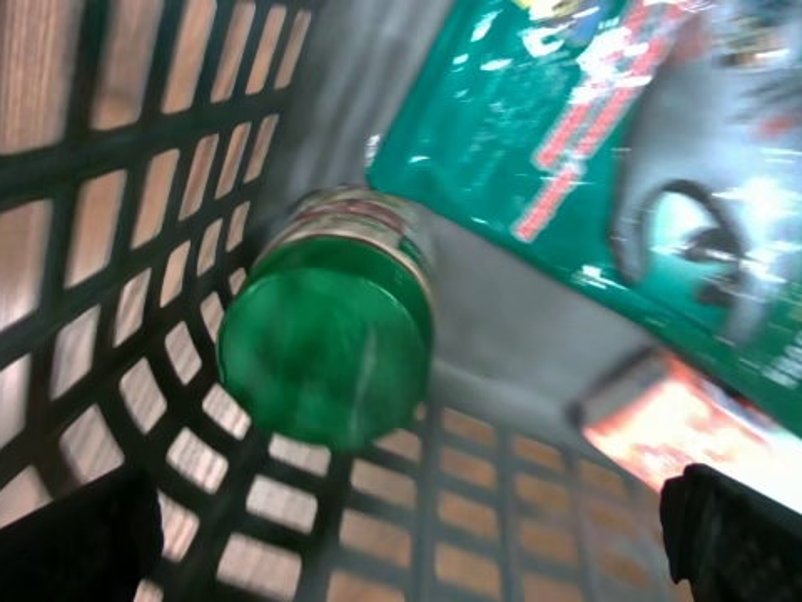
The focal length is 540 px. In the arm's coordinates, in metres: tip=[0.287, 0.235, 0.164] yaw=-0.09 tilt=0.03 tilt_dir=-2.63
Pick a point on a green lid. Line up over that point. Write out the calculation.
Green lid: at (326, 326)
Where the gripper would land: (423, 299)
Offset right in the image ≈ -0.028 m
Offset up in the image ≈ -0.005 m
Image right, in the arm's axes = (cos(yaw), sin(yaw)) = (cos(-0.09), sin(-0.09)) = (0.996, -0.090)
Image up, in the arm's axes = (-sin(yaw), cos(yaw)) = (0.090, 0.996)
Move = offset right * image right + offset up * image up = -0.028 * (0.996, -0.090) + (-0.005) * (0.090, 0.996) = (-0.028, -0.002) m
Target = tip + move = (0.287, 0.235) + (-0.028, -0.002) = (0.259, 0.233) m
Distance to move = sqrt((-0.028)^2 + (-0.002)^2) = 0.028 m
Already lined up (within 0.02 m)? 0.028 >= 0.02, so no
